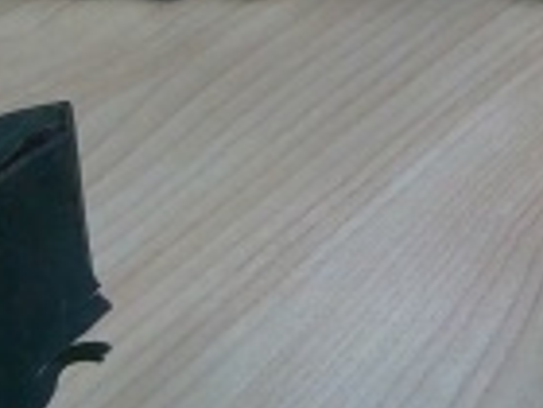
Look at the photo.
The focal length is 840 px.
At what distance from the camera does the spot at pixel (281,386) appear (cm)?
Roughly 15.4 centimeters from the viewpoint.
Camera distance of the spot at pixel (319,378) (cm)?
Approximately 15.4 centimeters.
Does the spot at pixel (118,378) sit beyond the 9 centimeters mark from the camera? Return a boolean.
True
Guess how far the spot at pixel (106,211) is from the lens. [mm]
It's about 192 millimeters away.
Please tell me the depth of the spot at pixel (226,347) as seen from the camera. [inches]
I'd say 6.4 inches.
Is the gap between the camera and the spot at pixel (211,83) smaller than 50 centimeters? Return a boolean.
True
